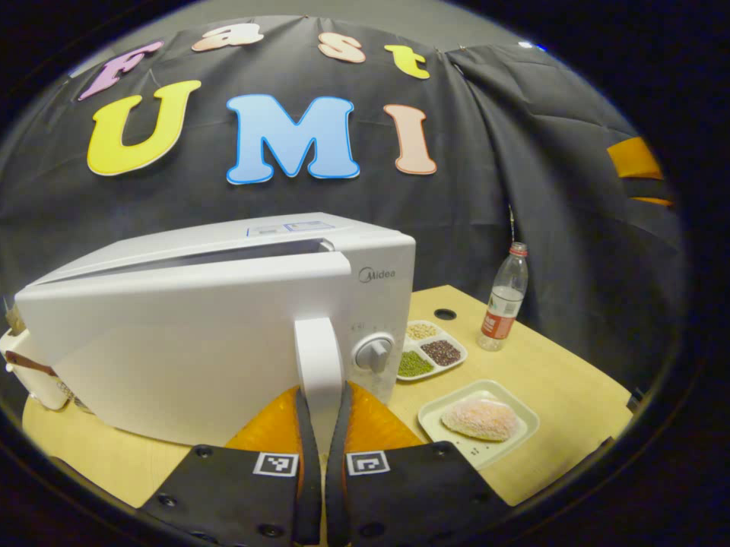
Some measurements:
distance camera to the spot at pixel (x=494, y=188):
80 centimetres
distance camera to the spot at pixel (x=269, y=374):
14 centimetres
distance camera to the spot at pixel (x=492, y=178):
78 centimetres
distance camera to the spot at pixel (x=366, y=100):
58 centimetres
